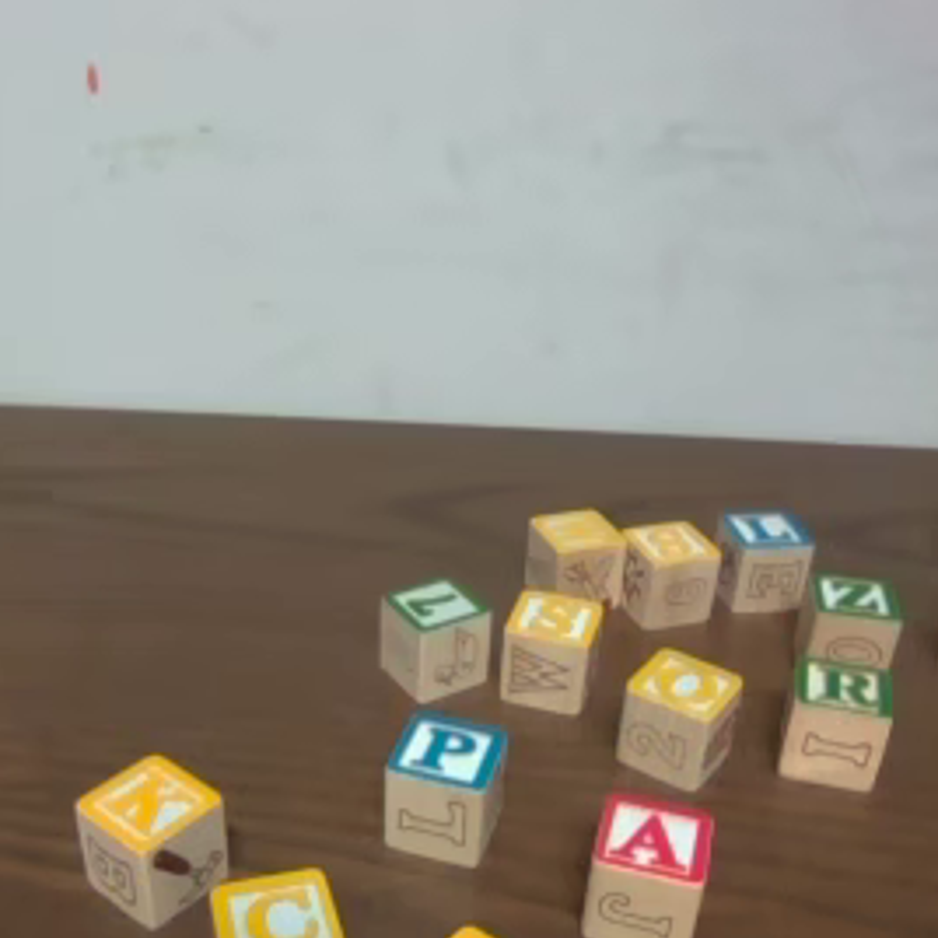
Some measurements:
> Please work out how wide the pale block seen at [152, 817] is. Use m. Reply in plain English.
Measured across, the pale block seen at [152, 817] comes to 0.044 m.
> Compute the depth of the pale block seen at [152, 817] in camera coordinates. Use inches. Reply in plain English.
The pale block seen at [152, 817] has a depth from the camera of 12.2 in.
